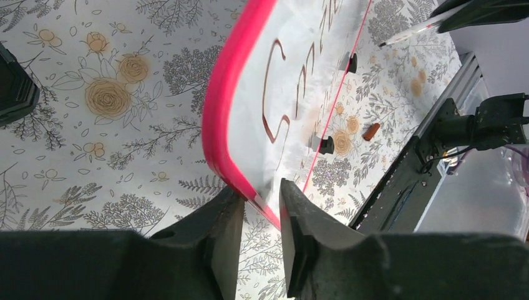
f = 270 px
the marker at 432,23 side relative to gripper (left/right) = right
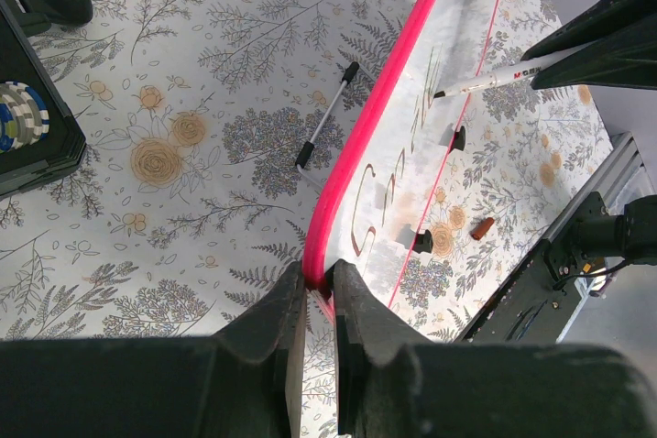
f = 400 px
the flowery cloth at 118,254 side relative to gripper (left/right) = left
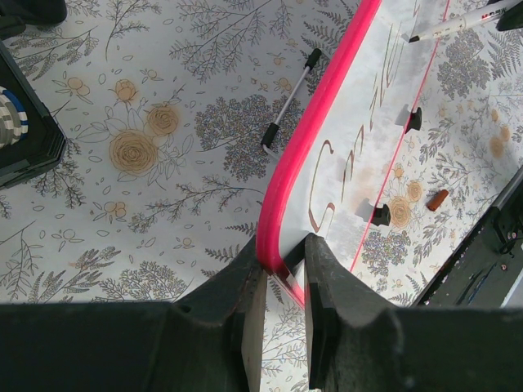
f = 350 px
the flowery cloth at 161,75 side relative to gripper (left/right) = left
